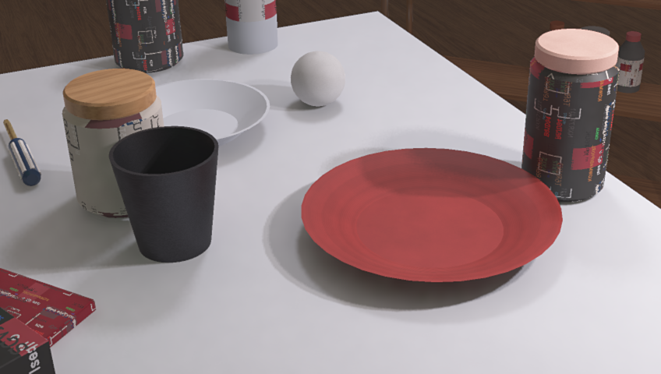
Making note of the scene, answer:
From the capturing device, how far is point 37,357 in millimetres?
600

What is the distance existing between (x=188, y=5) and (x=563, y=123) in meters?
2.78

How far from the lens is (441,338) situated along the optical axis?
0.68 meters

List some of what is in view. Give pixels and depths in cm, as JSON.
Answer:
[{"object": "jar", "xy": [100, 126], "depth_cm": 78.0}, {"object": "ball", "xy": [317, 78], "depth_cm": 97.8}]

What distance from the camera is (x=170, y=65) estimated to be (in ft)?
3.62

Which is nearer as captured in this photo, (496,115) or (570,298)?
(570,298)

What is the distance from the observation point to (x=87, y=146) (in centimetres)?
79.0

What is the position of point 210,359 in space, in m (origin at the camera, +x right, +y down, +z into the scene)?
(-0.082, 0.118, 0.662)

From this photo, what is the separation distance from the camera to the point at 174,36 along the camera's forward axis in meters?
1.10

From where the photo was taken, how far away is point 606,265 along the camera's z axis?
75.0cm

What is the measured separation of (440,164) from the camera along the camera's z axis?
866 millimetres

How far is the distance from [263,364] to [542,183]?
0.989ft

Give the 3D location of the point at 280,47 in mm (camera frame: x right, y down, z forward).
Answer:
(-60, -166, 1162)

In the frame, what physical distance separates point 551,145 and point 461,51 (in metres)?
2.23

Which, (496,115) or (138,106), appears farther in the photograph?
(496,115)

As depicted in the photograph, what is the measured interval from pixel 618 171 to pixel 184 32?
153.4 cm

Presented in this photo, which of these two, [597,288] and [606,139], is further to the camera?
[606,139]

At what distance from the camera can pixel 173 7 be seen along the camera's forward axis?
1085 mm
